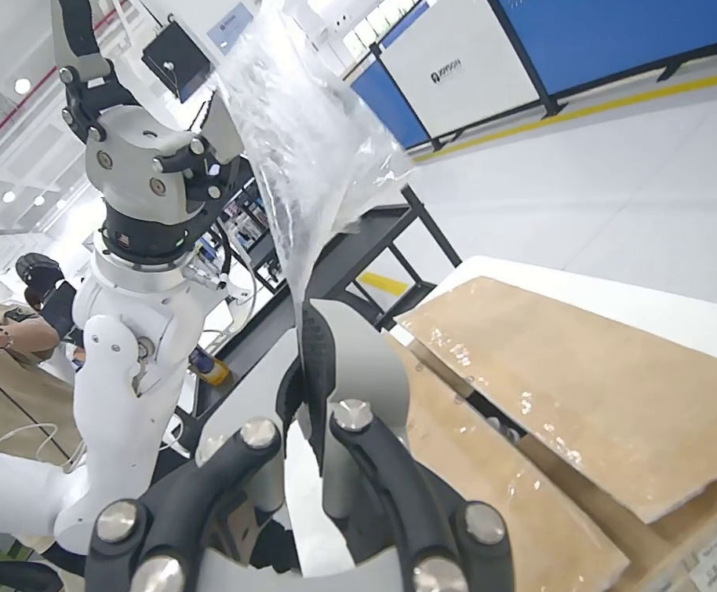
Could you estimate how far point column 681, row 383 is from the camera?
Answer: 22.1 centimeters
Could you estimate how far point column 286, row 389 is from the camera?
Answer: 10.0 centimeters
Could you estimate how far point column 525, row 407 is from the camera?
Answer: 25.1 centimeters
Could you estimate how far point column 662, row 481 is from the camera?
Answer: 17.8 centimeters
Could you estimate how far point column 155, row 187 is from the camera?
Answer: 22.6 centimeters
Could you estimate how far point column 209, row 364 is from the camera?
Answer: 94.0 centimeters
